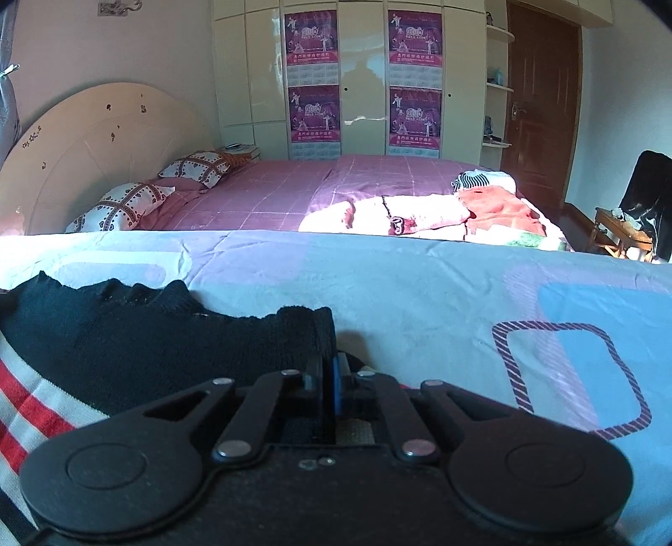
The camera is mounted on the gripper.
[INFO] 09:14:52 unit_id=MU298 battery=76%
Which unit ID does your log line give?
The log line gives the unit ID as MU298.

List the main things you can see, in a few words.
Beds, pillows, striped knitwear, wardrobe, posters, door, chair

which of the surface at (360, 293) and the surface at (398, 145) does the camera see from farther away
The surface at (398, 145).

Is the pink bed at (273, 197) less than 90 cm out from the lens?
No.

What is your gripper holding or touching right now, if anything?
The gripper seems to be at the edge of a black knitted garment with red and white stripes, though it's unclear whether it is gripping it.

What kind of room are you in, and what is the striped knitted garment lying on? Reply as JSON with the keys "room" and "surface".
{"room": "bedroom", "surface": "light blue patterned sheet"}

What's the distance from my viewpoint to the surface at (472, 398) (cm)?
7.5 cm.

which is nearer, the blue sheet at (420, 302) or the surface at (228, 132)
The blue sheet at (420, 302).

